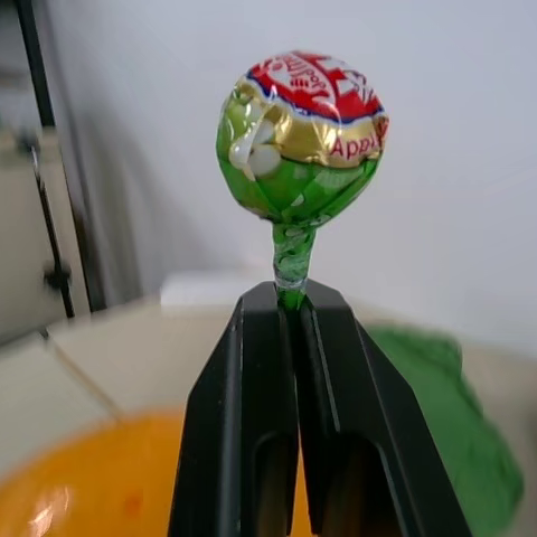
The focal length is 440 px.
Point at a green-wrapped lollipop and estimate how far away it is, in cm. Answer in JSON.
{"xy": [300, 137], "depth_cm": 7.1}
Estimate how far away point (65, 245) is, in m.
1.017
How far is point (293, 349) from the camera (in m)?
0.076
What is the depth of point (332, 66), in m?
0.077
